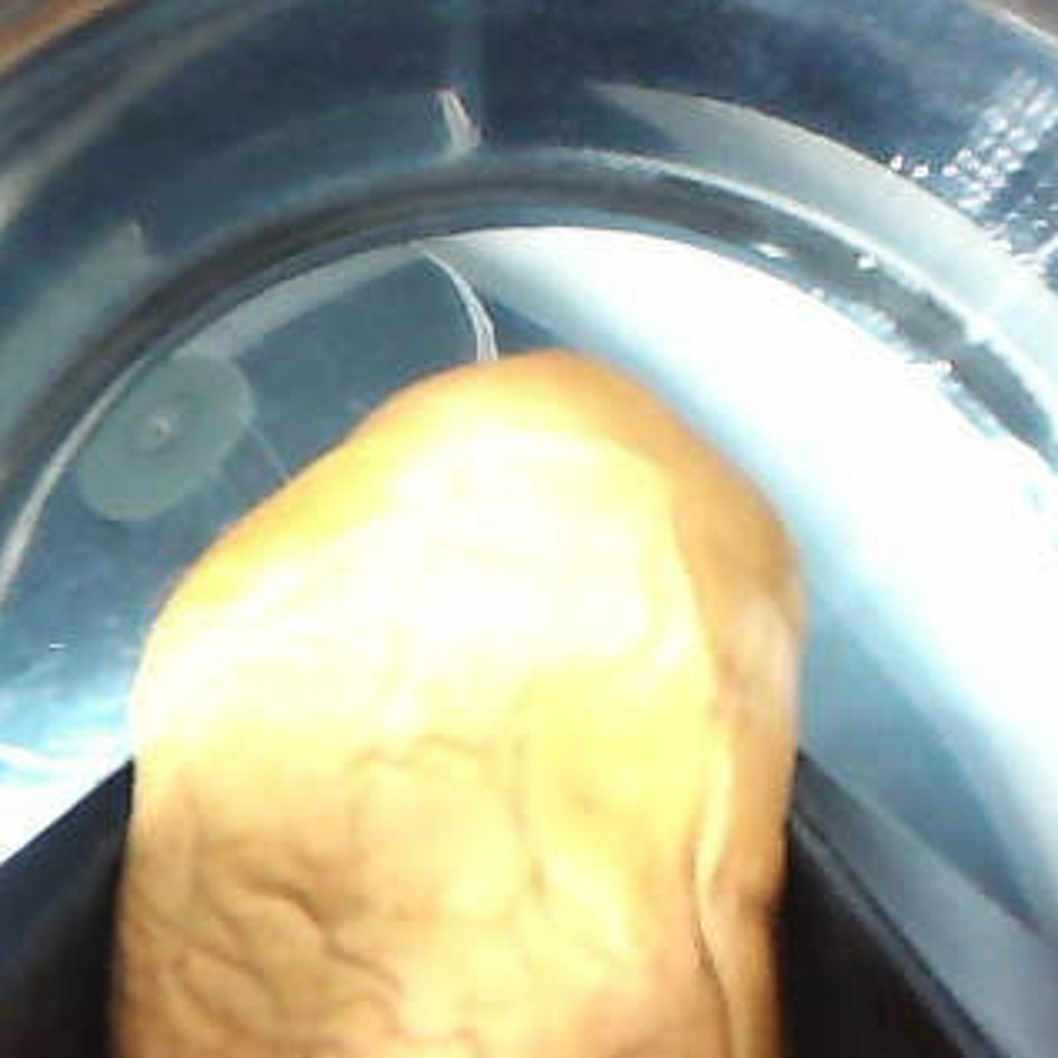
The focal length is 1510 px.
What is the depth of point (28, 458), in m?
0.164
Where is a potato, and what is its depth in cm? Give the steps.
Position in the image: (465, 705)
Edge pixels: (139, 792), (783, 807)
Apparent size = √((783 - 139)² + (807 - 792)²) = 644 px
Actual size ≈ 4.1 cm
Depth = focal length · actual size / apparent size = 1510 · 4.1 / 644 = 9.6 cm
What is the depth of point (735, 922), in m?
0.091
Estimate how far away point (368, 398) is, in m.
0.163
